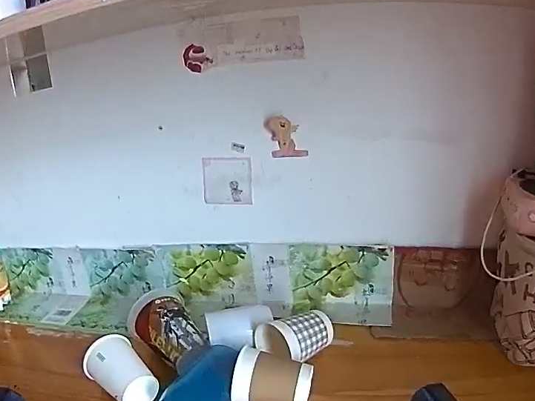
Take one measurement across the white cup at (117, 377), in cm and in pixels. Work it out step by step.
Real size: about 6.2 cm
Edge pixels: (104, 391), (139, 356)
Size in the image = sqrt((139 - 104)^2 + (391 - 356)^2) = 49 px
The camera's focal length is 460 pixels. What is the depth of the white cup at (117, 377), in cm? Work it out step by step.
Depth = focal length * real size / size in the image = 460 * 6.2 / 49 = 58.2 cm
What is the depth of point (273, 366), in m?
0.499
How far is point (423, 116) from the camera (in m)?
0.540
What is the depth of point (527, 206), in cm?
45.1
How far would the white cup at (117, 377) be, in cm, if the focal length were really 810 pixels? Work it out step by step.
Depth = focal length * real size / size in the image = 810 * 6.2 / 49 = 102.5 cm
